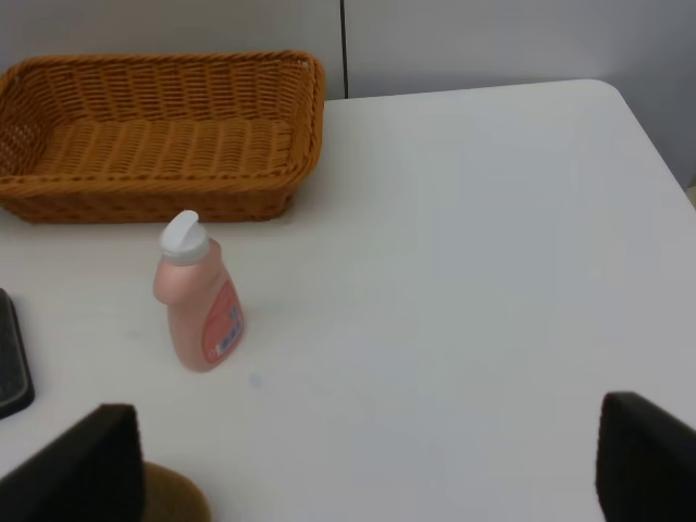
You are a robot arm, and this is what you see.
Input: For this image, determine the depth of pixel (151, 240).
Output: 55 centimeters
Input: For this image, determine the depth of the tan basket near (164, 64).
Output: 62 centimeters
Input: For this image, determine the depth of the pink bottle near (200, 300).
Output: 42 centimeters
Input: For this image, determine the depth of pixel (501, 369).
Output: 45 centimeters
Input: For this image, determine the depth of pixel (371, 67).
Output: 68 centimeters
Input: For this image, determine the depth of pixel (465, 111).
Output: 66 centimeters
